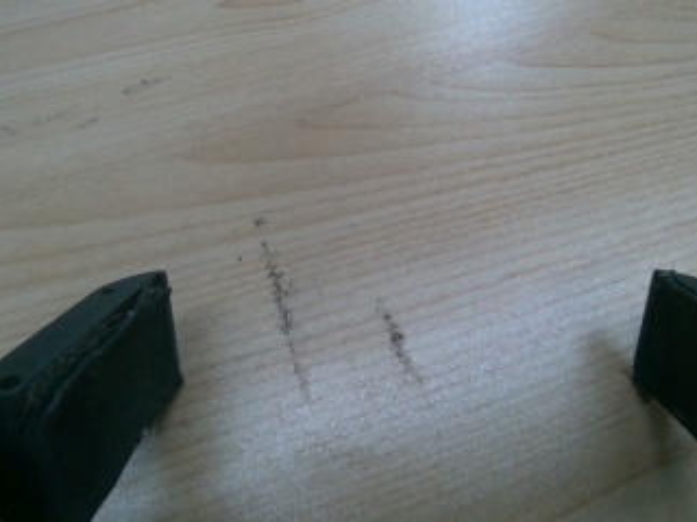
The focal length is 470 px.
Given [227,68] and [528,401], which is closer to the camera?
[528,401]

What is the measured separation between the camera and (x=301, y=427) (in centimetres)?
9.2

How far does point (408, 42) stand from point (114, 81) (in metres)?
0.086

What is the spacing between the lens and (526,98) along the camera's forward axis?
0.128 meters

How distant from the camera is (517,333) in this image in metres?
0.099

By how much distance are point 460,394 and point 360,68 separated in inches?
3.67

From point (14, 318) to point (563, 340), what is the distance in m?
0.118

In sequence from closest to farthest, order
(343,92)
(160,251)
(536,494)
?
(536,494)
(160,251)
(343,92)

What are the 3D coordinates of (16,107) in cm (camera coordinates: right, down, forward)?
(-9.2, -4.3, 13.2)

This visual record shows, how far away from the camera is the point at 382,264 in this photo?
4.21 inches

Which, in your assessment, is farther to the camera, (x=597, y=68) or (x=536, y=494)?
(x=597, y=68)

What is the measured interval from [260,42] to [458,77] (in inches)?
2.33

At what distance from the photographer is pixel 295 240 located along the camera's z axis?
110mm

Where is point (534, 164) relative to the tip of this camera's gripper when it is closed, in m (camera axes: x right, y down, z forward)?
(0.036, -0.032, 0.005)

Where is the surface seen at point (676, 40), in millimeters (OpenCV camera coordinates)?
(96, -65, 136)

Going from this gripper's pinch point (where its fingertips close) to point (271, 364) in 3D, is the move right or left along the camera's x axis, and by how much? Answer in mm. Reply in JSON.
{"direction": "left", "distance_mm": 27}

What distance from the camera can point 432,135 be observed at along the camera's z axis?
0.123 metres

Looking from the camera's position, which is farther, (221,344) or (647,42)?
(647,42)

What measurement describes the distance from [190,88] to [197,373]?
0.081m

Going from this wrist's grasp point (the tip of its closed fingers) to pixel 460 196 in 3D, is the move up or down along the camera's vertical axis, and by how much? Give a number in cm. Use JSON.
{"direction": "up", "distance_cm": 2.3}

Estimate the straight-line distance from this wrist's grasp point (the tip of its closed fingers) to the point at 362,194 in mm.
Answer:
25

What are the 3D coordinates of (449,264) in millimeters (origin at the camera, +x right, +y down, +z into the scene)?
(23, 1, 106)

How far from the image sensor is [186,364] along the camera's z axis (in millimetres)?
98

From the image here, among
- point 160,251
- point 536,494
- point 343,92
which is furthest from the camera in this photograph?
point 343,92

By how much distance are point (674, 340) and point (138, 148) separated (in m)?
0.126

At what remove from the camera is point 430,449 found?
0.089 meters

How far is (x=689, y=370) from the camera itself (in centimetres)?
7.5
